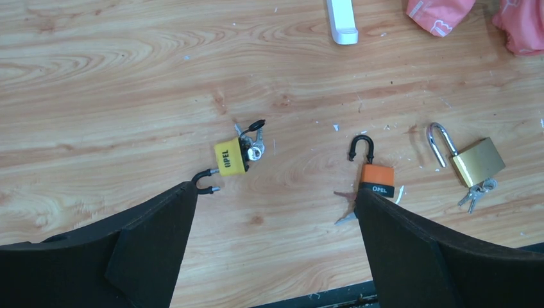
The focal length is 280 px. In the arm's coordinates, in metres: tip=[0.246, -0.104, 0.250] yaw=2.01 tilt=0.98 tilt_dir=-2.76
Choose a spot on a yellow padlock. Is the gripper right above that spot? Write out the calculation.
Yellow padlock: at (229, 157)
Where the gripper would land: (263, 187)
Error right in the picture ≈ -0.044 m
Error up in the picture ≈ 0.038 m
Picture right, in the arm's axes = (cos(yaw), sin(yaw)) = (cos(2.01), sin(2.01)) = (-0.425, 0.905)
Picture up, in the arm's axes = (-sin(yaw), cos(yaw)) = (-0.905, -0.425)
Move = error right × picture right + error up × picture up = -0.044 × (-0.425, 0.905) + 0.038 × (-0.905, -0.425) = (-0.016, -0.056) m
Target = tip + move = (0.246, -0.104) + (-0.016, -0.056) = (0.230, -0.160) m
Distance to move = √((-0.016)² + (-0.056)²) = 0.058 m
Lined up (within 0.02 m)? 0.058 ≥ 0.02, so no
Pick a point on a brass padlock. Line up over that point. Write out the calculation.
Brass padlock: at (476, 162)
Where the gripper would land: (263, 187)
Error right in the picture ≈ 0.312 m
Error up in the picture ≈ 0.041 m
Picture right, in the arm's axes = (cos(yaw), sin(yaw)) = (cos(2.01), sin(2.01)) = (-0.425, 0.905)
Picture up, in the arm's axes = (-sin(yaw), cos(yaw)) = (-0.905, -0.425)
Move = error right × picture right + error up × picture up = 0.312 × (-0.425, 0.905) + 0.041 × (-0.905, -0.425) = (-0.170, 0.265) m
Target = tip + move = (0.246, -0.104) + (-0.170, 0.265) = (0.076, 0.161) m
Distance to move = √((-0.170)² + 0.265²) = 0.315 m
Lined up before moving (within 0.02 m)? 0.315 ≥ 0.02, so no
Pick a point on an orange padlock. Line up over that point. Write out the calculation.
Orange padlock: at (375, 178)
Where the gripper would land: (263, 187)
Error right in the picture ≈ 0.153 m
Error up in the picture ≈ 0.015 m
Picture right, in the arm's axes = (cos(yaw), sin(yaw)) = (cos(2.01), sin(2.01)) = (-0.425, 0.905)
Picture up, in the arm's axes = (-sin(yaw), cos(yaw)) = (-0.905, -0.425)
Move = error right × picture right + error up × picture up = 0.153 × (-0.425, 0.905) + 0.015 × (-0.905, -0.425) = (-0.079, 0.132) m
Target = tip + move = (0.246, -0.104) + (-0.079, 0.132) = (0.167, 0.028) m
Distance to move = √((-0.079)² + 0.132²) = 0.154 m
Lined up before moving (within 0.02 m)? 0.154 ≥ 0.02, so no
